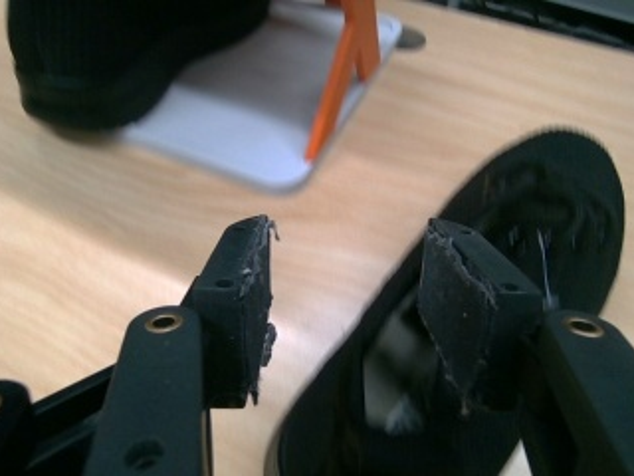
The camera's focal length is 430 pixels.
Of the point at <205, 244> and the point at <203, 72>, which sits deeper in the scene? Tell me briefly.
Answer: The point at <203, 72> is the farther one.
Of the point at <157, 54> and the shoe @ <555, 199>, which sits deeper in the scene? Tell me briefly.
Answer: The point at <157, 54> is the farther one.
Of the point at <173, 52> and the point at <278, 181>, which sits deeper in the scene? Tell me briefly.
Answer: The point at <173, 52> is the farther one.
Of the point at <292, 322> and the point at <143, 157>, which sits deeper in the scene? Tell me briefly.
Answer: The point at <143, 157> is the farther one.
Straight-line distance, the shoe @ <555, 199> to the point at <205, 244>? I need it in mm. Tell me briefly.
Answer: They're about 204 mm apart.
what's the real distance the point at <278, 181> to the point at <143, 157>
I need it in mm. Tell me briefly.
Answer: Roughly 105 mm in a straight line.
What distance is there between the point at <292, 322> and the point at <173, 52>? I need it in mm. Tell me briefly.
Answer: It comes to 241 mm.
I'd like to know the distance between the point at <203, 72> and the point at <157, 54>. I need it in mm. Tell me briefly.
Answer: ~46 mm
